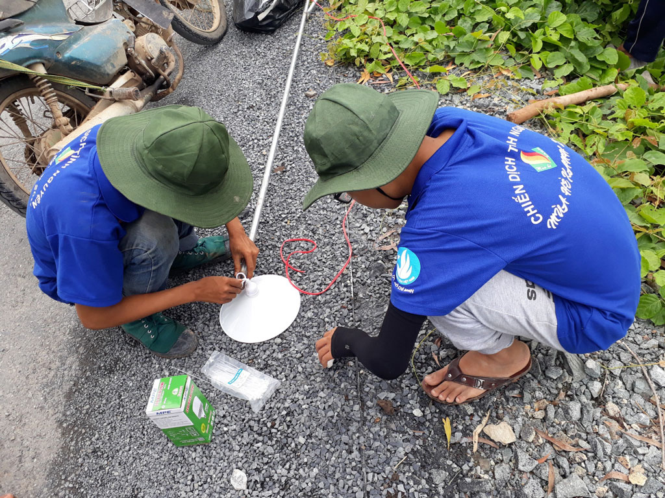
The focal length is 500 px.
What's the biggest dimension of the brown leather sandal near x=476, y=380? Tell me briefly. 0.27 m or so.
The red electrical wire near x=353, y=201 is how far from the green bucket hat near x=176, y=164? Answer in a sentence. That's roughly 0.79 m.
Please, the length of the green bucket hat near x=176, y=164? Tell me briefly. close to 0.35 m
In the actual world, the brown leather sandal near x=476, y=380 is how far from the motorcycle exhaust pipe near x=110, y=113? Answer in a sentence. I get 1.58 m.
Measure the width of the brown leather sandal near x=476, y=380 from the image. Answer in a sentence. I'd say 0.11 m.
